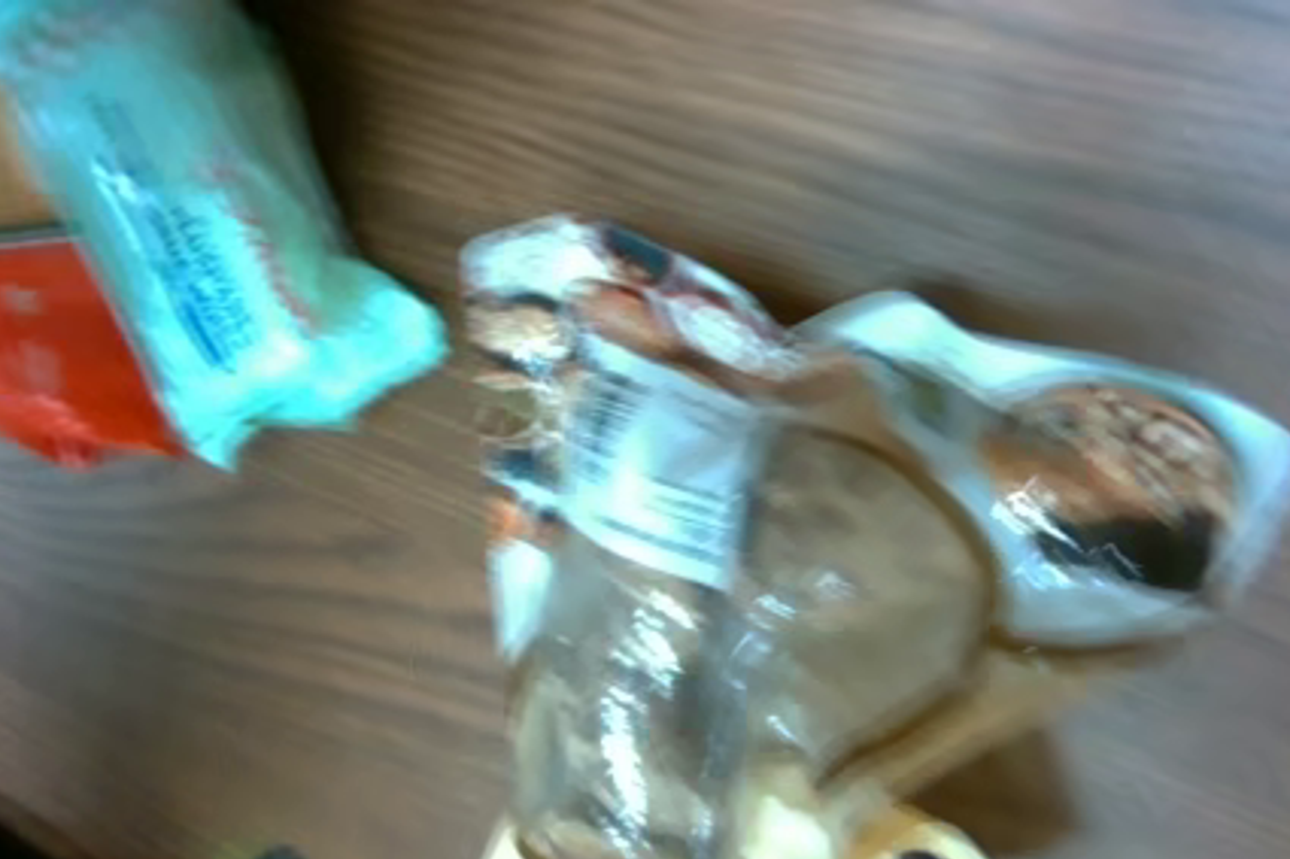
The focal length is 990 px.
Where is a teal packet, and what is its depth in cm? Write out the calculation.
Location: (280, 332)
Edge pixels: (85, 248), (302, 121)
Size in pixels = √((302 - 85)² + (248 - 121)²) = 251 px
True size ≈ 5.8 cm
Distance from the camera = focal length · true size / size in pixels = 990 · 5.8 / 251 = 22.9 cm
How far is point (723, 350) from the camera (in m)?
0.189
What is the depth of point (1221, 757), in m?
0.201
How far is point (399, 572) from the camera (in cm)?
27.9
